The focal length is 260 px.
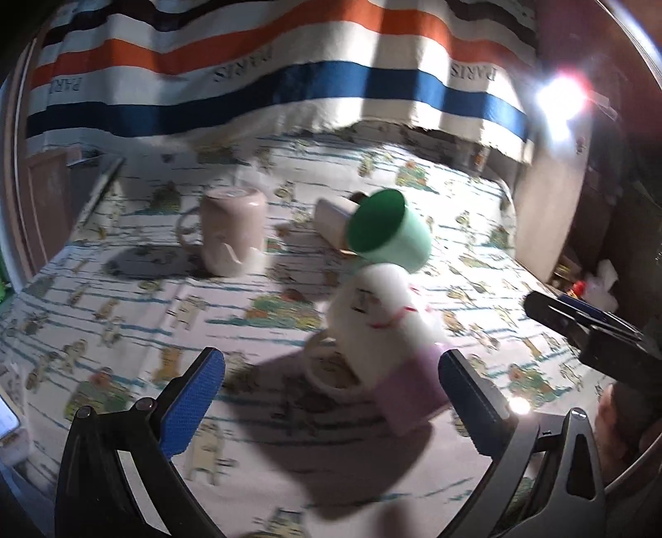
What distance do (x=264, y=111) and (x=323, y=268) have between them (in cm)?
24.8

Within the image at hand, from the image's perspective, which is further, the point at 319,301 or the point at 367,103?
the point at 367,103

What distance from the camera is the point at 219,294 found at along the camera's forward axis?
0.835 ft

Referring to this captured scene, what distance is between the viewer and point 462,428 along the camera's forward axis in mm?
154

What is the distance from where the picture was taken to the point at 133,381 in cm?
14.4

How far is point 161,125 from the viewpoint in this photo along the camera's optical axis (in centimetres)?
30.4

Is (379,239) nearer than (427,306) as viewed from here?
No

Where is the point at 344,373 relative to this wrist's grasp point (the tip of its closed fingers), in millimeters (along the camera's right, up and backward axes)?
(12, -43, -63)

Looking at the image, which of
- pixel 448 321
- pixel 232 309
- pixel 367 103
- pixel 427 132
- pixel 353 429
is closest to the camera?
pixel 353 429

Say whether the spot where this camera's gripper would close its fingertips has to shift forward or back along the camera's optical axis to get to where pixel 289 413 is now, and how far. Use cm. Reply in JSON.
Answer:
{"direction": "forward", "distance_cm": 2.8}

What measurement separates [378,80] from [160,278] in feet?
1.52

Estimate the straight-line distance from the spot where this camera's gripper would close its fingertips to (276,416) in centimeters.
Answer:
7.6

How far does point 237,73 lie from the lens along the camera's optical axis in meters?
0.31

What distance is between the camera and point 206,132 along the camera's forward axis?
0.33m

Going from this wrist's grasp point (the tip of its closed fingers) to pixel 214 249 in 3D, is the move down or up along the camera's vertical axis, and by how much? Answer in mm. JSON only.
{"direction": "up", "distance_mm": 65}

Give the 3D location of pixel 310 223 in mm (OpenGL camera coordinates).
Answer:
(-36, 97, -460)

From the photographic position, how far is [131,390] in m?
0.14

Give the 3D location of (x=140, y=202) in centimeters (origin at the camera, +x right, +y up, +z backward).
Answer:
(-38.0, 14.9, -38.9)

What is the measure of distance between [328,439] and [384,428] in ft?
0.14

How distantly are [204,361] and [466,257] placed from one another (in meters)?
0.50

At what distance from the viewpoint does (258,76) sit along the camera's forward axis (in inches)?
11.47

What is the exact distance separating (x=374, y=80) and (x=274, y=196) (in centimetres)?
28.8

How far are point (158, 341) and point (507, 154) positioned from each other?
666 millimetres

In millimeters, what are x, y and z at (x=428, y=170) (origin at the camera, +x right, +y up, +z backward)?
(209, 224, -475)

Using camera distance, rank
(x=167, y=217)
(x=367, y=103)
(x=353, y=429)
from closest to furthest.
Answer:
(x=353, y=429) → (x=367, y=103) → (x=167, y=217)

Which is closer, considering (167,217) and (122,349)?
(122,349)

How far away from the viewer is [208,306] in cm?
23.5
